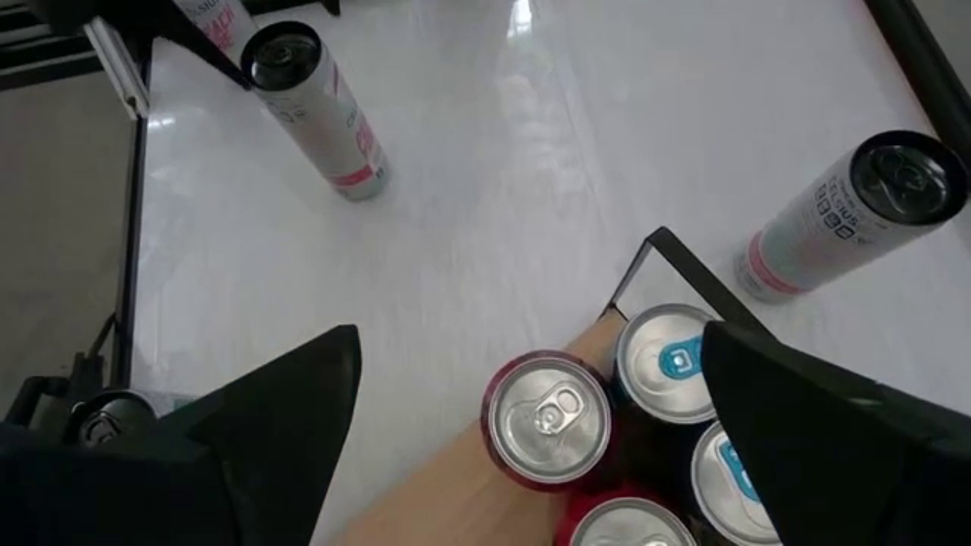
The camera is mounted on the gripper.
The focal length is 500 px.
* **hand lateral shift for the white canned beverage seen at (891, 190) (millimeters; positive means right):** 196
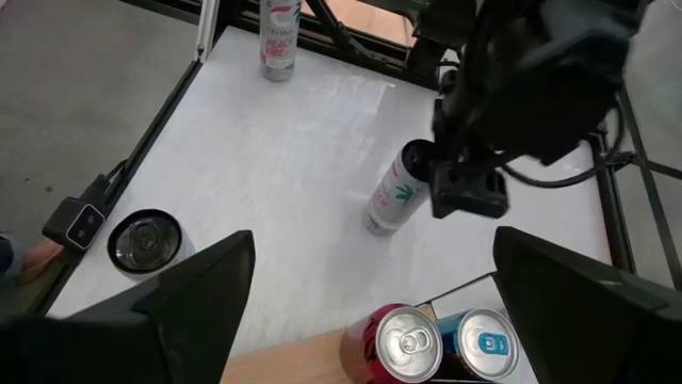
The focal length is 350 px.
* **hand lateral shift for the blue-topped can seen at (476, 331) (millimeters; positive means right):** 97
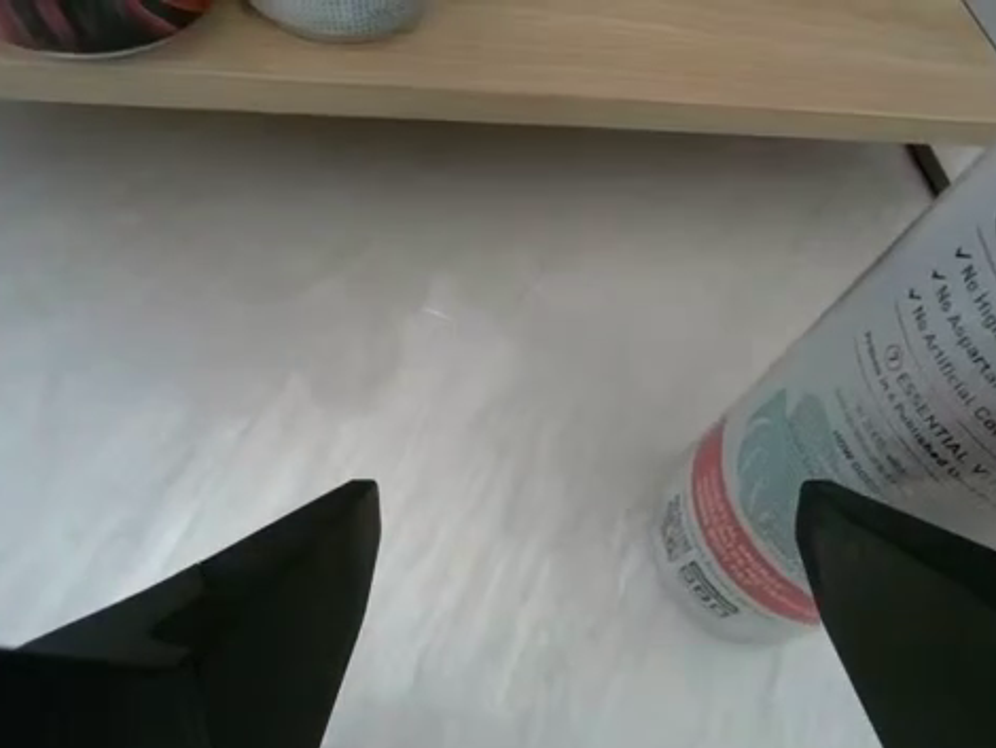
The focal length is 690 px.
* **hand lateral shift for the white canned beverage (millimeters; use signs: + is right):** 54
